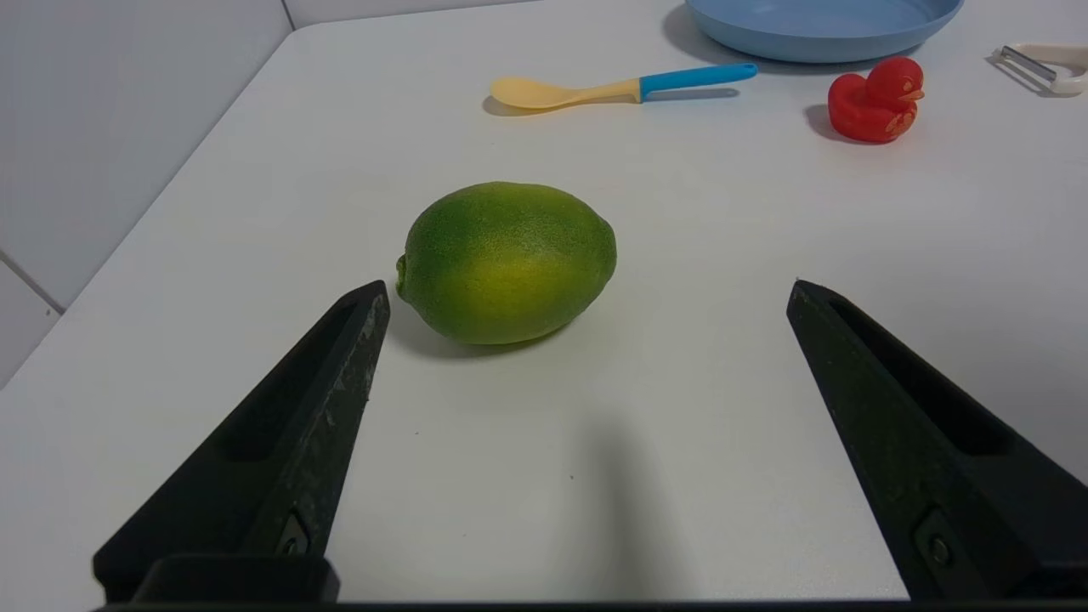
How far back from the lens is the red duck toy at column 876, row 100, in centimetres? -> About 30.3 centimetres
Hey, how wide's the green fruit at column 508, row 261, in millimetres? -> About 84 millimetres
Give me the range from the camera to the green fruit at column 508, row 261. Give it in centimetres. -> About 19.0 centimetres
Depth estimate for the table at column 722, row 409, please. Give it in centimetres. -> About 20.2 centimetres
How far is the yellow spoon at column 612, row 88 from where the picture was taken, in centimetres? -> About 37.3 centimetres
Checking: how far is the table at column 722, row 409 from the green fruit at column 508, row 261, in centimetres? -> About 9.6 centimetres
